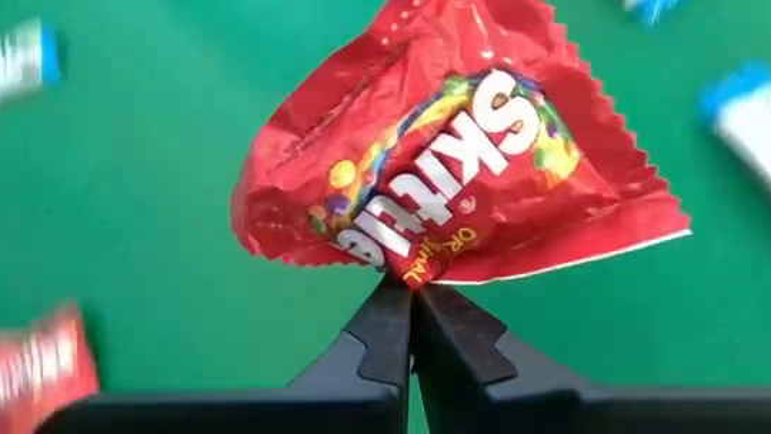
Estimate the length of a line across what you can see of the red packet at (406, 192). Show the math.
Real span ≈ 7.0 cm
Endpoints: (297, 263), (591, 74)
Span in pixels = √((591 - 297)² + (263 - 74)²) = 350 px
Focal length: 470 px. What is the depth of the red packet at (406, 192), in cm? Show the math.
Depth = focal length · real span / span in pixels = 470 · 7.0 / 350 = 9.4 cm
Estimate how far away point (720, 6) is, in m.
0.230
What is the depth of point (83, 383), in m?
0.260
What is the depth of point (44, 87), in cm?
32.6
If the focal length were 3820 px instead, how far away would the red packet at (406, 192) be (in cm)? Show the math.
Depth = focal length · real span / span in pixels = 3820 · 7.0 / 350 = 76.4 cm
